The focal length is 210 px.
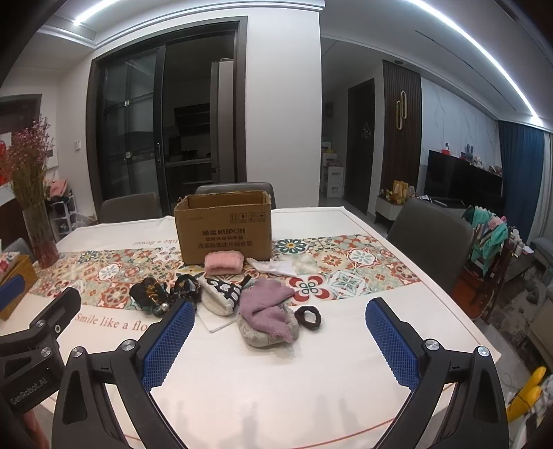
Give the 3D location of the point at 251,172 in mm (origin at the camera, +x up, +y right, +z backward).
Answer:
(517, -226, -1607)

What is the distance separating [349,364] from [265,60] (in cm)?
183.5

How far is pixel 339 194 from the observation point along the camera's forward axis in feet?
12.61

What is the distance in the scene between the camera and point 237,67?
1221mm

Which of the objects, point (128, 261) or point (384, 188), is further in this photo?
point (384, 188)

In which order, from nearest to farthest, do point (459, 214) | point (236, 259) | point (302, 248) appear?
1. point (236, 259)
2. point (302, 248)
3. point (459, 214)

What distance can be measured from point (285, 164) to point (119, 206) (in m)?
1.22

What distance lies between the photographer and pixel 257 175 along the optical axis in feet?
5.33

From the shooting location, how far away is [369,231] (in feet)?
2.37

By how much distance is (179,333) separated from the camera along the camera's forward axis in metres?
0.09

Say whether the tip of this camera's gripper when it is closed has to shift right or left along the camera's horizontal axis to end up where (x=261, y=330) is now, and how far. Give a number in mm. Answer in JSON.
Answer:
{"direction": "left", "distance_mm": 29}

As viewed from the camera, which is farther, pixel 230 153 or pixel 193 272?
pixel 230 153

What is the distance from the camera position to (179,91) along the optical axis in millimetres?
2785

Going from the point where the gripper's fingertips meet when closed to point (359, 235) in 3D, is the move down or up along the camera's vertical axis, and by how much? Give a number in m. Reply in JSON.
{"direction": "up", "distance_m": 0.047}

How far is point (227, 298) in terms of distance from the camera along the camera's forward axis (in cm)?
36.0

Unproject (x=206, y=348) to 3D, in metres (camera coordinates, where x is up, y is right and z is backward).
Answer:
(-0.180, -0.119, -0.300)

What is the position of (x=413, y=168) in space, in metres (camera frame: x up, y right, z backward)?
(0.983, 1.891, -2.476)

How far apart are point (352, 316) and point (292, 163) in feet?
4.74

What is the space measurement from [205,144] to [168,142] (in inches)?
30.04

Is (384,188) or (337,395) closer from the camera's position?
(337,395)

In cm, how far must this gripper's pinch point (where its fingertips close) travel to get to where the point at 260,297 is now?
28.1

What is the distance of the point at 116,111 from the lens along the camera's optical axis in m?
1.26

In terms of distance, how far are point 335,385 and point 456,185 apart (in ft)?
12.16

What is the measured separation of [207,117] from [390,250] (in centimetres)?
374.2

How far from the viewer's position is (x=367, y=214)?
9.894 ft

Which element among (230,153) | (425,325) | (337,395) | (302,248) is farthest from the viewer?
(230,153)

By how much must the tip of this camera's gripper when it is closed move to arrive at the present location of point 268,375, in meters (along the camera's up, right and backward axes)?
(-0.163, -0.018, -0.133)
